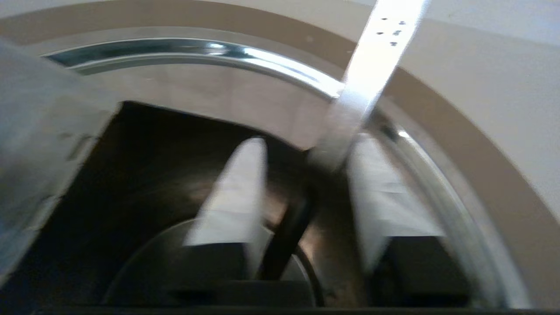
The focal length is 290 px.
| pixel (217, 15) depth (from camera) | 7.1 inches |
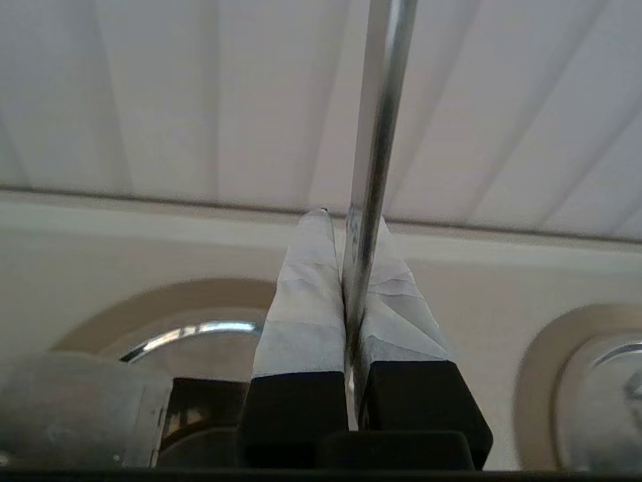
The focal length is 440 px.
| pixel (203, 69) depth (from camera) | 11.8 inches |
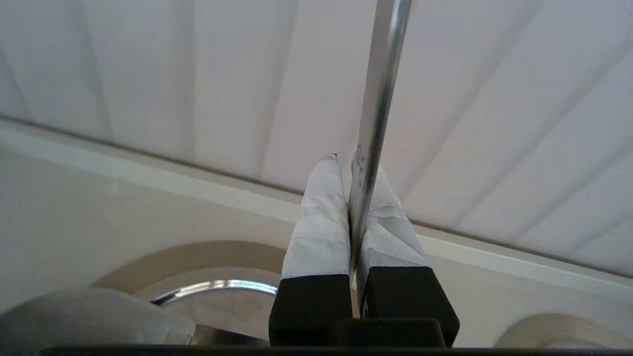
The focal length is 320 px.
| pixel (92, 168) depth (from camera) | 13.4 inches |
